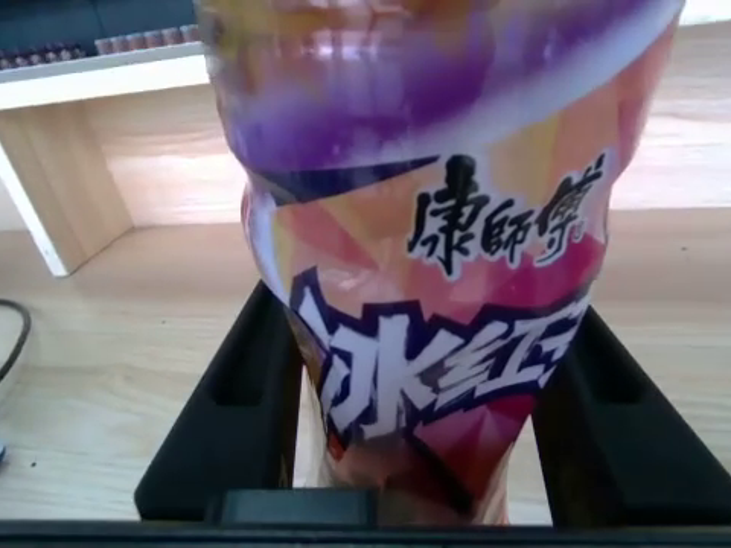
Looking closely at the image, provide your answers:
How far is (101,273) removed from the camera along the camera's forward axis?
422 mm

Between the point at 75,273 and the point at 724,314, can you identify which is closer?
the point at 724,314

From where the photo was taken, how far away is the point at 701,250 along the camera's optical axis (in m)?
0.31

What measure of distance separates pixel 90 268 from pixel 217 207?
11.9 centimetres

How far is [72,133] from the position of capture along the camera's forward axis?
436 millimetres

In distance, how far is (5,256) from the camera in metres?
0.49

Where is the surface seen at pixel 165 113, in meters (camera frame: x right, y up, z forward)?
(-0.168, 0.135, 0.418)

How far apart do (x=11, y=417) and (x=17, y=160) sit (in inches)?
8.48

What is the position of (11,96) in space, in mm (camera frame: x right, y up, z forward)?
(-261, 131, 367)

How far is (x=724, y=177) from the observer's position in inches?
13.41

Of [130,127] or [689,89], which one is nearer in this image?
[689,89]

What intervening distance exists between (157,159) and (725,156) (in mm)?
447

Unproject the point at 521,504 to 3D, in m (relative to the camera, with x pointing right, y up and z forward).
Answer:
(0.062, -0.092, 0.196)

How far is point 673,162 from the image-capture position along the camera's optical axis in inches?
13.50

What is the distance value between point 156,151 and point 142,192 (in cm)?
5.0

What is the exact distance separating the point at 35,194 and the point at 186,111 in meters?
0.14

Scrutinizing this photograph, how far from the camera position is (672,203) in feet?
1.18

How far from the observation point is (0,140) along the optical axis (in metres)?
0.39

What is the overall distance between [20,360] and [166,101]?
0.23 meters

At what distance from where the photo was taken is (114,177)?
465mm
